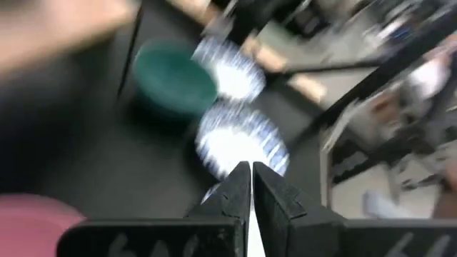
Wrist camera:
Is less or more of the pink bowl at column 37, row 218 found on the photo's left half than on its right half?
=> more
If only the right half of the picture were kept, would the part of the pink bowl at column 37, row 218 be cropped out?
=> yes
